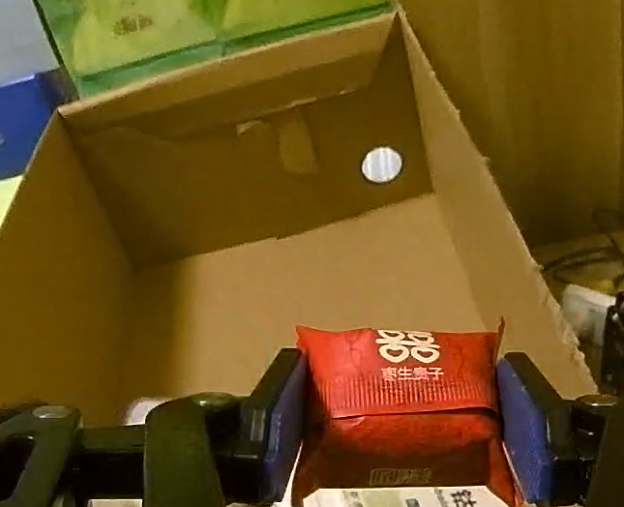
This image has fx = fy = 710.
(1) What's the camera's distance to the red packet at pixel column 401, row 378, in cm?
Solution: approx. 13.2 cm
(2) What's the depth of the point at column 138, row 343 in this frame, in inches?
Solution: approx. 16.8 in
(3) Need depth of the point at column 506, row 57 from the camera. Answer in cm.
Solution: approx. 79.0 cm
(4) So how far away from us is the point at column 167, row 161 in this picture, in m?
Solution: approx. 0.429 m
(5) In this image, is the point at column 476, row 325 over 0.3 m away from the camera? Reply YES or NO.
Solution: YES
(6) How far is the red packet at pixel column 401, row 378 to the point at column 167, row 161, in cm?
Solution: approx. 32.4 cm
